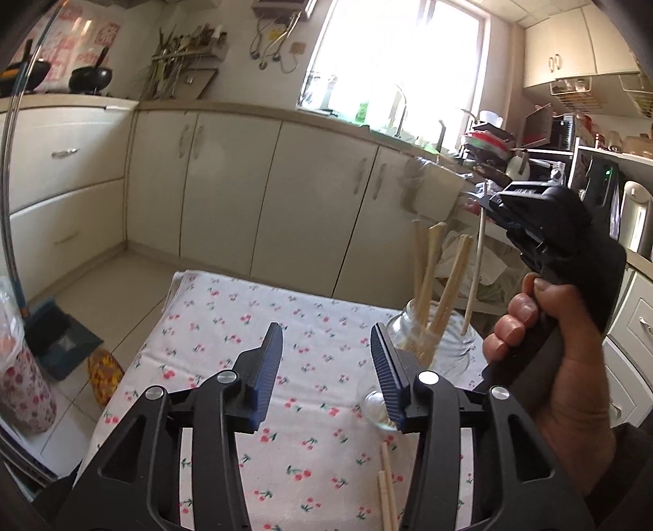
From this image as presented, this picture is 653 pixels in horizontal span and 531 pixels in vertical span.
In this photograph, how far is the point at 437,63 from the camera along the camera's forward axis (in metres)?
1.157

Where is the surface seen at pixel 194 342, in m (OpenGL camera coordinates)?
(-0.142, -0.083, -0.238)

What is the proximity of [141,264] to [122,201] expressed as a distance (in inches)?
13.16

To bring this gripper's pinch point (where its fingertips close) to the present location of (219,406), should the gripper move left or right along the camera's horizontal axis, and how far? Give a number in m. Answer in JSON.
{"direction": "left", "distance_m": 0.027}

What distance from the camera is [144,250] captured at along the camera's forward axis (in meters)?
1.049

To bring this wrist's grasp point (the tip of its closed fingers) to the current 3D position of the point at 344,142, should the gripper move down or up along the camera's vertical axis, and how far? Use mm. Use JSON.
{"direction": "up", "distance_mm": 491}

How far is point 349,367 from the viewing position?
28.0cm

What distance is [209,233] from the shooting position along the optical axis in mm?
1010

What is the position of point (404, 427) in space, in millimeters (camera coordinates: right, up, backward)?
(25, -50, -64)

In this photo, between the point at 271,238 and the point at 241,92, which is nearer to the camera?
the point at 271,238

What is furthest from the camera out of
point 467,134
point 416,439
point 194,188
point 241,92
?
point 241,92

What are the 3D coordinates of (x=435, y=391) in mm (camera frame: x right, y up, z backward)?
(36, -41, -69)

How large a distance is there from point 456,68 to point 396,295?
63.45 inches

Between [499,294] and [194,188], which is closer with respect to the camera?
[499,294]

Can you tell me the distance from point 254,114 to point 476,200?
866 millimetres

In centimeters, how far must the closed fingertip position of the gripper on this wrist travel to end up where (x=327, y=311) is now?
24.3

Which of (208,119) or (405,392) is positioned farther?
(208,119)

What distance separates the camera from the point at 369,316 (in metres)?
0.388

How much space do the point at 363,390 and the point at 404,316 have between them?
0.347 feet

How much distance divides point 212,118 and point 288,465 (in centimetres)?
107.9

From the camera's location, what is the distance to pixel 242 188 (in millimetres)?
930

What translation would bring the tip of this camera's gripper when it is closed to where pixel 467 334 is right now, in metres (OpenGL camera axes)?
(0.123, -0.024, -0.055)

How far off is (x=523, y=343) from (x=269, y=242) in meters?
0.983

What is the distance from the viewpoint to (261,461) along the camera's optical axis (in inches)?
5.80

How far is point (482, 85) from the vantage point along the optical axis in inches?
43.33

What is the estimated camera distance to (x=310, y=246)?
1.018 meters

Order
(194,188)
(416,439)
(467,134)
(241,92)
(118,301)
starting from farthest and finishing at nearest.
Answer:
(241,92)
(467,134)
(194,188)
(118,301)
(416,439)
